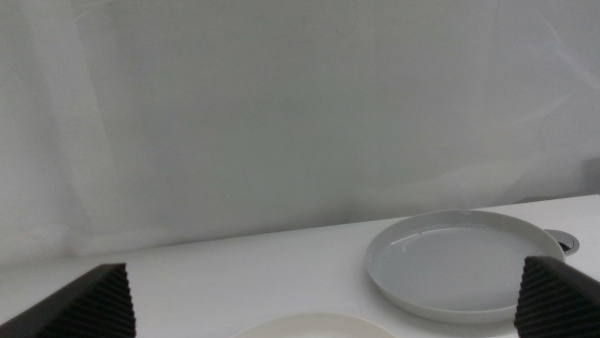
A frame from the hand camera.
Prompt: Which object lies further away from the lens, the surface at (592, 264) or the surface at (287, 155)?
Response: The surface at (287, 155)

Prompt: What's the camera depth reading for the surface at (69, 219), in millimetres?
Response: About 623 mm

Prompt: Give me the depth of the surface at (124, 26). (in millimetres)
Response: About 540 mm

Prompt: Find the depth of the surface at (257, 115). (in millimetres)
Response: About 585 mm

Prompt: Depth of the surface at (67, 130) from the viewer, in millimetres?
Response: About 581 mm

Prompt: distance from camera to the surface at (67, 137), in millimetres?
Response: About 584 mm

